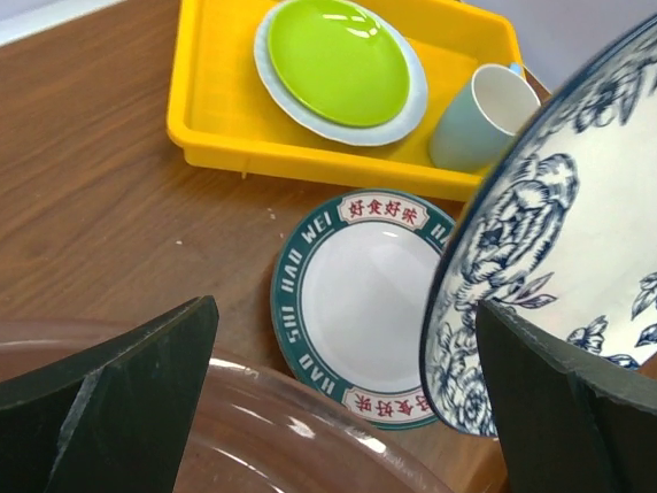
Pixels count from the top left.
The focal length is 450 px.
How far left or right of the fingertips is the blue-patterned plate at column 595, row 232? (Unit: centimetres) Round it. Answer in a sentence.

Centering the tool tip on the blue-patterned plate at column 595, row 232 calls for a sideways translation of 11 cm right.

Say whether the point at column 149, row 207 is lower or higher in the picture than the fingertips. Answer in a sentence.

The point at column 149, row 207 is higher in the picture.

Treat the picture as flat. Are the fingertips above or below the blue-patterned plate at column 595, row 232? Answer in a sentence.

The fingertips appear below the blue-patterned plate at column 595, row 232 in the picture.

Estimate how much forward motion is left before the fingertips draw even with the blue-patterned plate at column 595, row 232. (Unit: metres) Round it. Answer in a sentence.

Counting only the direction the gripper points, the blue-patterned plate at column 595, row 232 is ahead of the jaw tips by 0.05 m.

